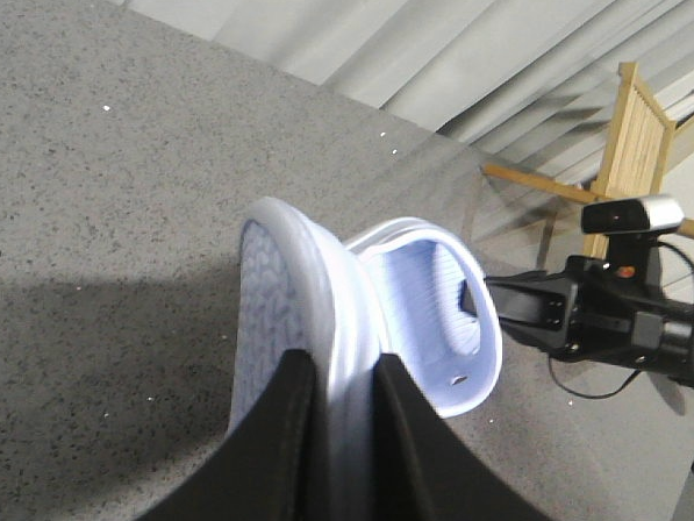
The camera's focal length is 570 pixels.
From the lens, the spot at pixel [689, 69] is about 1.117 meters away.
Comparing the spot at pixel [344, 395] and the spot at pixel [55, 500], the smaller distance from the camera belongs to the spot at pixel [344, 395].
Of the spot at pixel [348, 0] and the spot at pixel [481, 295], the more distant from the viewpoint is the spot at pixel [348, 0].
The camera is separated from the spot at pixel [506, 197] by 1.028 meters.
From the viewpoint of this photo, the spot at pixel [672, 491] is 0.907 meters away.
